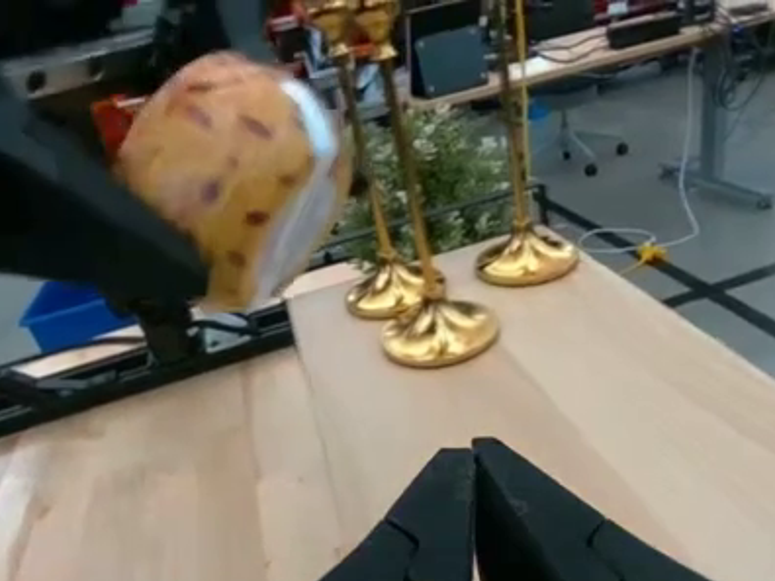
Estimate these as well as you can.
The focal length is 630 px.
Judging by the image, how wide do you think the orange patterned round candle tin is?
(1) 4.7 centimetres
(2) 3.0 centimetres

1

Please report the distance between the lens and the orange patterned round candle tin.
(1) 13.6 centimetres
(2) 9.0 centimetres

1

